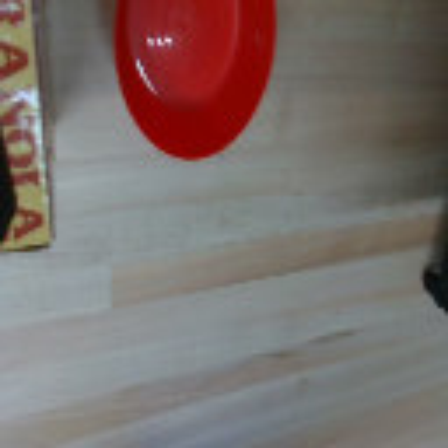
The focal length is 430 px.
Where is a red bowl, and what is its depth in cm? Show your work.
Pixel: (194, 71)
Edge pixels: (120, 80), (267, 80)
Span in pixels = 267 - 120 = 147 px
Physical span ~ 11.3 cm
Distance = focal length * physical span / span in pixels = 430 * 11.3 / 147 = 33.1 cm
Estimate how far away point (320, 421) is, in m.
0.55
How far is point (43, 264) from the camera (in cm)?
35.3
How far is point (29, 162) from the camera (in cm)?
18.8
